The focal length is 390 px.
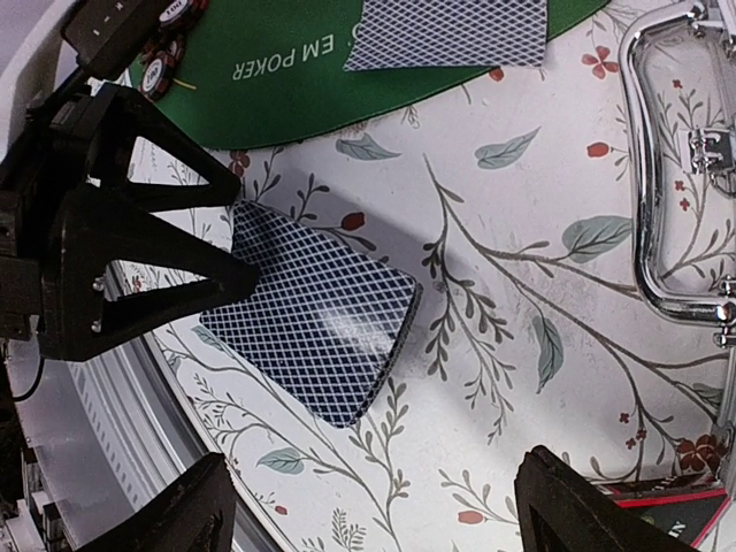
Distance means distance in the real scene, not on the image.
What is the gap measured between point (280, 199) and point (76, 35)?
11.9cm

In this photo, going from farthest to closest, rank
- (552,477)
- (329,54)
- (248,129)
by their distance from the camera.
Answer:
(248,129)
(329,54)
(552,477)

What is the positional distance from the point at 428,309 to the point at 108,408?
294mm

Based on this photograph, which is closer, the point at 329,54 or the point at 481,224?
the point at 481,224

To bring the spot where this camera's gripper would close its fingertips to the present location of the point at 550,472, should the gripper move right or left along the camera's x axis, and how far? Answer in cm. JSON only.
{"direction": "right", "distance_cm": 4.1}

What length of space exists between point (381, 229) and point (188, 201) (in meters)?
0.104

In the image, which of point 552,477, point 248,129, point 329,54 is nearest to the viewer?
point 552,477

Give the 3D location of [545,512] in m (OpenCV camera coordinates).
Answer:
(0.043, 0.059, 0.078)

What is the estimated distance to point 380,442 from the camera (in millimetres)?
155

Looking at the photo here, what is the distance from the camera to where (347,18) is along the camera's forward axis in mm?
163

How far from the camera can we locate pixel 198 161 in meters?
0.172

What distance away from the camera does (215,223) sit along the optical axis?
0.204m

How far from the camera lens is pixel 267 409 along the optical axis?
18.5 centimetres

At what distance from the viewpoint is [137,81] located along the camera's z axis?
25.7 centimetres

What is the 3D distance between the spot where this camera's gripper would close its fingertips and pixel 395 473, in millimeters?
67

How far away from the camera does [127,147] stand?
0.152 meters

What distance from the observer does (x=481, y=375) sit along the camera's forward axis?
0.136 metres

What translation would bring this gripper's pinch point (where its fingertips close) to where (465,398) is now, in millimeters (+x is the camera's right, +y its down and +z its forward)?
(34, -6, 45)

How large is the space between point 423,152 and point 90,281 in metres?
0.127

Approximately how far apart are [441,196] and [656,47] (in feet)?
0.348

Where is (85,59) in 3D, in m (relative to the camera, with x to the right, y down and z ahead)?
(-0.082, -0.062, 0.081)

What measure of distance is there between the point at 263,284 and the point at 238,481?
127 millimetres

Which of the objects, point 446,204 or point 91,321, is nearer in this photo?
point 91,321

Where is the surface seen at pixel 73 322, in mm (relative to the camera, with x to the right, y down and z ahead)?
(-98, 16, 103)

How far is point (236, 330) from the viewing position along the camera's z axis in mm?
160

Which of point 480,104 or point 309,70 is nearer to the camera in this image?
point 480,104

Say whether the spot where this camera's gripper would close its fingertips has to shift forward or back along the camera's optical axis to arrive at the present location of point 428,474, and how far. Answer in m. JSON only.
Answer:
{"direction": "forward", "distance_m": 0.051}
